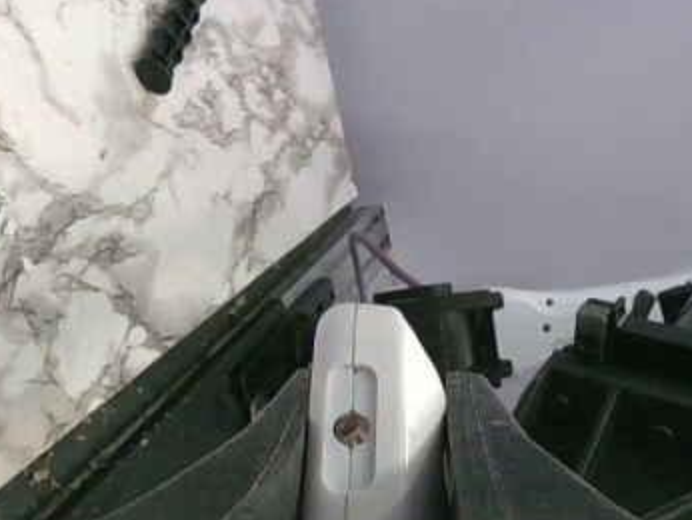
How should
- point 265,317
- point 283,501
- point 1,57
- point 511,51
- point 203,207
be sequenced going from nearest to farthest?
point 283,501
point 1,57
point 203,207
point 265,317
point 511,51

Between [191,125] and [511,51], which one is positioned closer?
[191,125]

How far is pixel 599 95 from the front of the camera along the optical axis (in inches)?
29.42

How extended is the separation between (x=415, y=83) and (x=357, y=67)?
61 mm

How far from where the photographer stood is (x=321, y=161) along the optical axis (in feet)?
2.351

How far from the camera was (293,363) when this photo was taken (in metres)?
0.562

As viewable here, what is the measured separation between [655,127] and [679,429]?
0.604 metres

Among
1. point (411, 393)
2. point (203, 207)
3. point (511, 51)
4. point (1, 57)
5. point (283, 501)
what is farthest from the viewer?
point (511, 51)

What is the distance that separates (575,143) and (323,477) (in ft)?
2.342

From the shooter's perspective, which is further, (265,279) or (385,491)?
(265,279)

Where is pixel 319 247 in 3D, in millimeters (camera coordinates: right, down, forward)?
(-21, -11, 677)

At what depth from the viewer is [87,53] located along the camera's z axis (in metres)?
0.400

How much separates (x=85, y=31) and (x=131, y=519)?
1.190ft

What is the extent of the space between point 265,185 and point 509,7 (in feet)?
1.073

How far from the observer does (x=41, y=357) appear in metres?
0.338

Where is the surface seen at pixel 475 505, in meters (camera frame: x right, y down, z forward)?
(0.014, 0.027, 0.083)

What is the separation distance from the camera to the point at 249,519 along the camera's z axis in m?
0.080

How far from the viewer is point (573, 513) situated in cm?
7.8

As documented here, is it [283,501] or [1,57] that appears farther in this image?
[1,57]

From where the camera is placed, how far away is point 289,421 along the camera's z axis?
0.380 ft

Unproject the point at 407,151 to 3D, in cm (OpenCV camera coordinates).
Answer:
(6.5, -11.2, 81.4)

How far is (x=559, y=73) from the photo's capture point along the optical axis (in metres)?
0.752
